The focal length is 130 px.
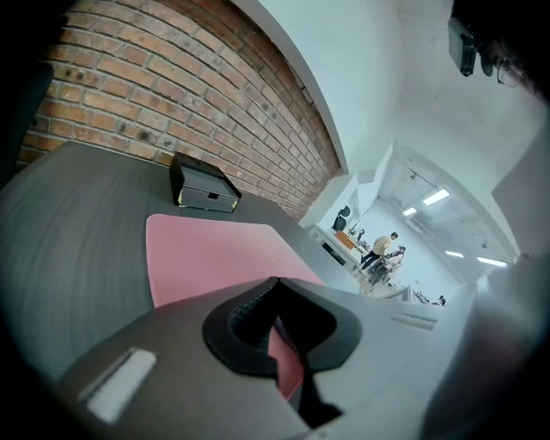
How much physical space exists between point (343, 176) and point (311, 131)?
76.3cm

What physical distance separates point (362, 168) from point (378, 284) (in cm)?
458.5

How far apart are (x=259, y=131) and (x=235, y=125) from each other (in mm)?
132

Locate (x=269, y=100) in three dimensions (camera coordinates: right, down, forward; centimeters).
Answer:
(-3.3, -55.3, 49.0)

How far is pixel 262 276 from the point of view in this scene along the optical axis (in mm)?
289

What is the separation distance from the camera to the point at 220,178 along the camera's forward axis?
486mm

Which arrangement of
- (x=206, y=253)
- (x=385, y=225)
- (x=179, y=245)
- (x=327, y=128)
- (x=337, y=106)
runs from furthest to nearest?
(x=385, y=225)
(x=327, y=128)
(x=337, y=106)
(x=206, y=253)
(x=179, y=245)

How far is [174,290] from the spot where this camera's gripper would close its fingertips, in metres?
0.170

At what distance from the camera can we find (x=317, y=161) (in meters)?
1.029

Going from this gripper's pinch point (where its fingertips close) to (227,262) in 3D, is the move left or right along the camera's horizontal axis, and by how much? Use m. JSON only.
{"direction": "left", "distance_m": 0.113}

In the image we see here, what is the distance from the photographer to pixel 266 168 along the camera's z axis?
0.761 meters

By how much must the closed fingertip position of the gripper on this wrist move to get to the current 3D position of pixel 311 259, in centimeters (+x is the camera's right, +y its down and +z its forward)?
(14.2, 13.0, 41.9)

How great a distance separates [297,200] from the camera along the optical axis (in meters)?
1.220

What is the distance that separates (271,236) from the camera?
49.0 centimetres

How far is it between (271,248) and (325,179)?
1.149 meters

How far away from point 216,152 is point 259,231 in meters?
0.404

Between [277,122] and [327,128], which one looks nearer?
[277,122]

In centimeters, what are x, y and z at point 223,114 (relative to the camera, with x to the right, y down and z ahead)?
(-21.5, -42.1, 43.0)

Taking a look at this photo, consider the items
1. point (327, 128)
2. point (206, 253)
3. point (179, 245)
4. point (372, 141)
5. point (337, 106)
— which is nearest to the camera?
point (179, 245)

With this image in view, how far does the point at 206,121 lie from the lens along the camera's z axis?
0.409 metres

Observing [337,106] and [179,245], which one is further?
[337,106]

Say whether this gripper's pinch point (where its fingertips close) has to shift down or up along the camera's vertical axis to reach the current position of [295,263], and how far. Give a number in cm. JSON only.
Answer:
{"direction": "down", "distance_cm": 10.4}

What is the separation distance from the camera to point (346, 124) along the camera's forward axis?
2.372ft

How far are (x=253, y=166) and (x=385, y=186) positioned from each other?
513.7 cm

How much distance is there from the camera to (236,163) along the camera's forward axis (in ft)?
2.025

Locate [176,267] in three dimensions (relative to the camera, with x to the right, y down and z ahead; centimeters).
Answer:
(-16.6, 8.4, 17.7)

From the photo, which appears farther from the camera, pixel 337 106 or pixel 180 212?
pixel 337 106
